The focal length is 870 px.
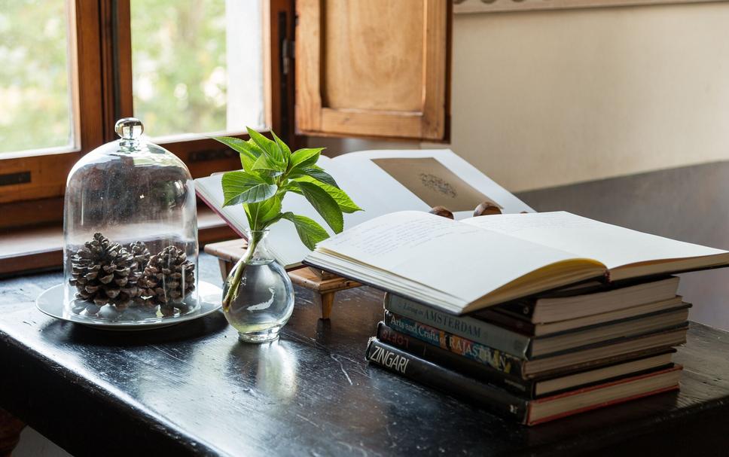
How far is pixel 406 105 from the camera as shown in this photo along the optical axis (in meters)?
1.78

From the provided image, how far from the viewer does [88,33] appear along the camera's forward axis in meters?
1.70

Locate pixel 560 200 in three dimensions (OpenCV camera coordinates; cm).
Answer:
(51, -7, 225)

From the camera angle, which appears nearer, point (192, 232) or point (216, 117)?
point (192, 232)

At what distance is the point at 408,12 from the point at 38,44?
730mm

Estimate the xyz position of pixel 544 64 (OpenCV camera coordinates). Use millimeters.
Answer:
(446, -408, 2166)

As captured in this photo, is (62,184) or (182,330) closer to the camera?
(182,330)

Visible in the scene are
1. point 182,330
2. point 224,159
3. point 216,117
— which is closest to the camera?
point 182,330

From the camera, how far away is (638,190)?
2.45 meters

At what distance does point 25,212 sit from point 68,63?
12.0 inches

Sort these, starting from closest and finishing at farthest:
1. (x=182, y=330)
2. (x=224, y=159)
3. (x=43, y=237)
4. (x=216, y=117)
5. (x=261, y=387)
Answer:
(x=261, y=387), (x=182, y=330), (x=43, y=237), (x=224, y=159), (x=216, y=117)

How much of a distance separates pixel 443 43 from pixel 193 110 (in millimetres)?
1792

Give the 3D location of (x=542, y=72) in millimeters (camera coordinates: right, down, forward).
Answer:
(443, -387, 2166)

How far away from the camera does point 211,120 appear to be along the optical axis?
294 cm

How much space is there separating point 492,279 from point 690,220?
189 centimetres

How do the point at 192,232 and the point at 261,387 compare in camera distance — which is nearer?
the point at 261,387

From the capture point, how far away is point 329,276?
1112 mm

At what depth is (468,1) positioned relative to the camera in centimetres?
194

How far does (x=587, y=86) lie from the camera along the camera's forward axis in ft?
7.50

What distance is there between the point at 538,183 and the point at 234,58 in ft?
2.68

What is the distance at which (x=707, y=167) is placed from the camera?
2.62 m

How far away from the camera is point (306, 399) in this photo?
0.87m

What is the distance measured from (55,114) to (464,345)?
47.3 inches
